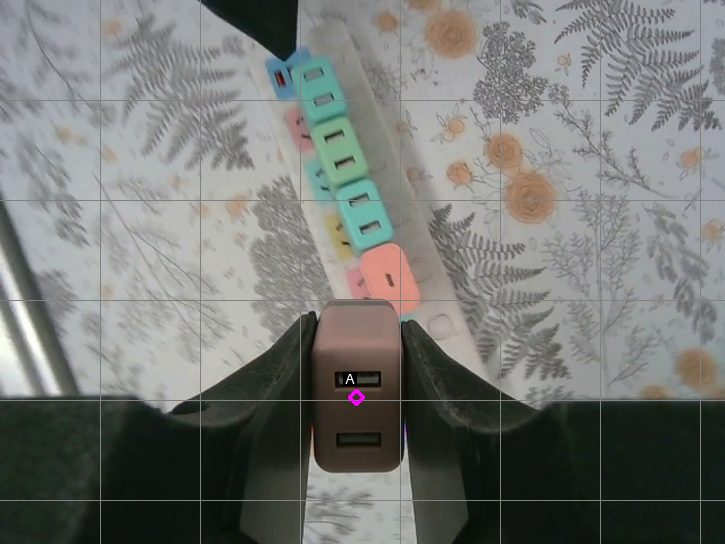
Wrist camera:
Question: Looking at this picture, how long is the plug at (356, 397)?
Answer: 2.0 inches

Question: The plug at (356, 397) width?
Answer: 1.0 inches

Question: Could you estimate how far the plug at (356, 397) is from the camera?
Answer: 4.8 inches

